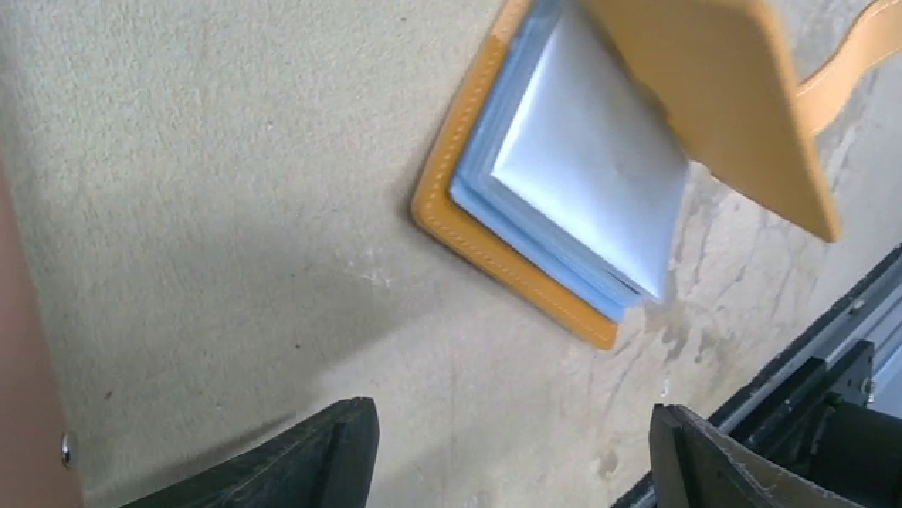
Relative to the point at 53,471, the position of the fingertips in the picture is higher.
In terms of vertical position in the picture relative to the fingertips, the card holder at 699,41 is further up.
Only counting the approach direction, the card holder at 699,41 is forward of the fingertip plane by 7.1 cm.
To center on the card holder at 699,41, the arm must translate right.
